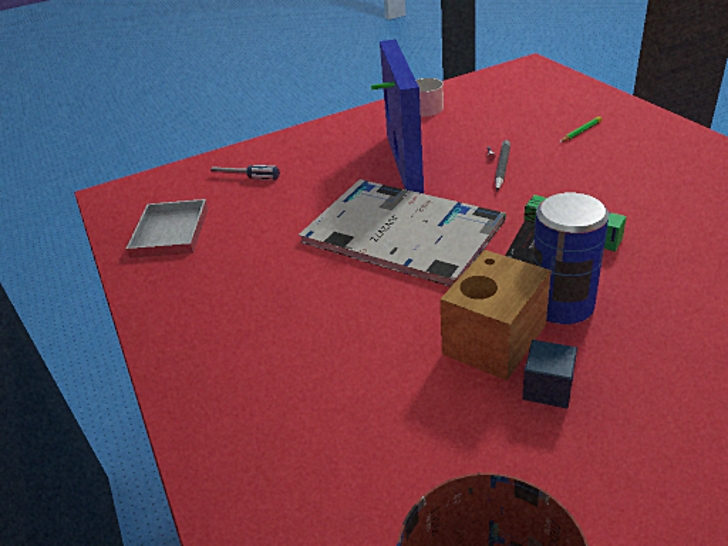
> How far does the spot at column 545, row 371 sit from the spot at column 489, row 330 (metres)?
~0.060 m
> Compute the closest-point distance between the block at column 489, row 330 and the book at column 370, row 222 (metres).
~0.040 m
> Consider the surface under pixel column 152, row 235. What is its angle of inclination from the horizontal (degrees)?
~0 deg
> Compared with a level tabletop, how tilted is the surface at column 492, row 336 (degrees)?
~90 deg
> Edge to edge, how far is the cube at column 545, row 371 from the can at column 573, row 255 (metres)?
~0.065 m
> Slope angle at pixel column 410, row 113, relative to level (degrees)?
~90 deg
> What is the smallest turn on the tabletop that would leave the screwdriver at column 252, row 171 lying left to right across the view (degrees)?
~15 deg
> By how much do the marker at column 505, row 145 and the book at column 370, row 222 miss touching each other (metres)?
~0.050 m
